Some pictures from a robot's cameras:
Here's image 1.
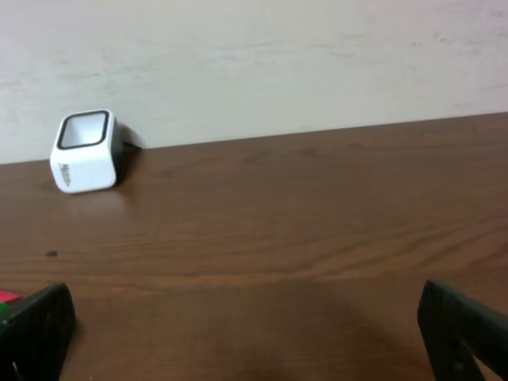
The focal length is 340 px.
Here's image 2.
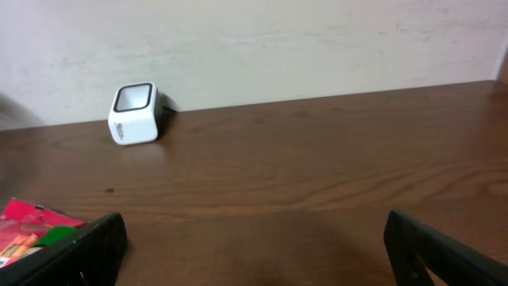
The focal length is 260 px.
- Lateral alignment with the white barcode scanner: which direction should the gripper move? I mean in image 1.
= left
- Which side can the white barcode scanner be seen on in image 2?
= left
